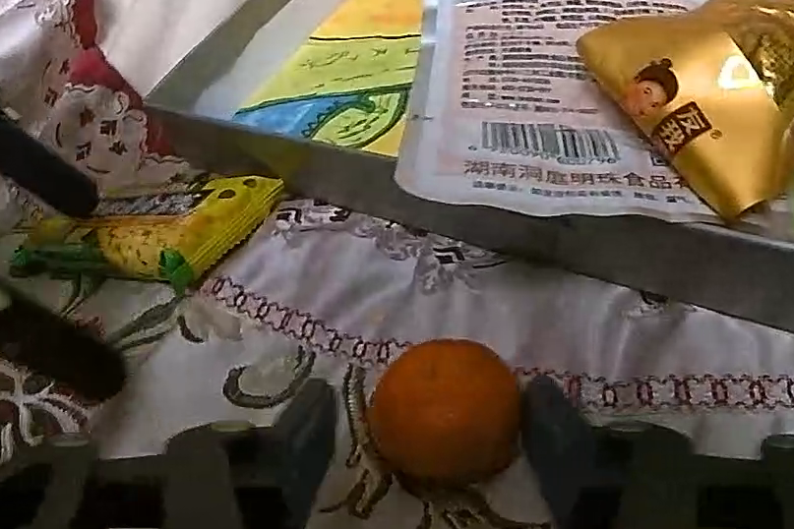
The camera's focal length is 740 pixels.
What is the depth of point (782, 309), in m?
0.148
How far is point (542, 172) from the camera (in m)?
0.153
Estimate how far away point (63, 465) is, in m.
0.079
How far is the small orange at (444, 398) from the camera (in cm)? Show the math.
True size: about 2.9 cm
Opposite edges: (444, 339), (444, 484)
Size in pixels = 484 - 339 = 145 px
Distance = focal length * true size / size in pixels = 740 * 2.9 / 145 = 14.8 cm
